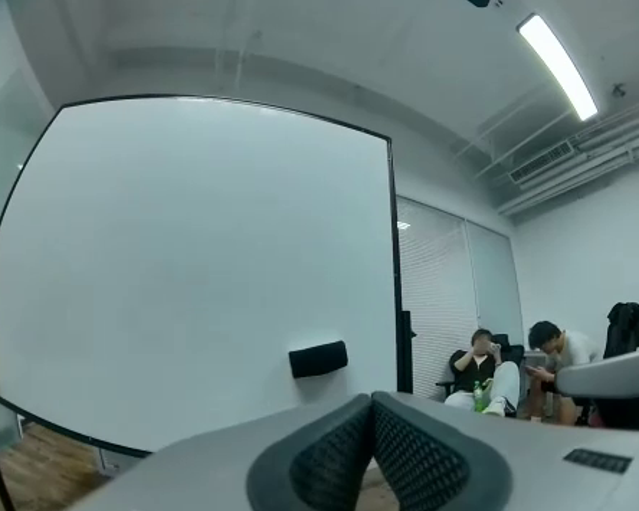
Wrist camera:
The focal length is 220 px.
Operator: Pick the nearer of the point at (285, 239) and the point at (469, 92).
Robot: The point at (285, 239), by the look of it.
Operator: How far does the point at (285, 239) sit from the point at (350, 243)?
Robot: Somewhere around 0.148 m.
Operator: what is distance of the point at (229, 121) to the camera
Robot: The camera is 0.552 m from the point at (229, 121).
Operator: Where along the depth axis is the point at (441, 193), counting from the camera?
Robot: The camera is 2.296 m from the point at (441, 193).
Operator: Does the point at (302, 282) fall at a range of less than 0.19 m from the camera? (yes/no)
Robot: No.
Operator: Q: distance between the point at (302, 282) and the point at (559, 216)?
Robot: It's about 3.708 m.
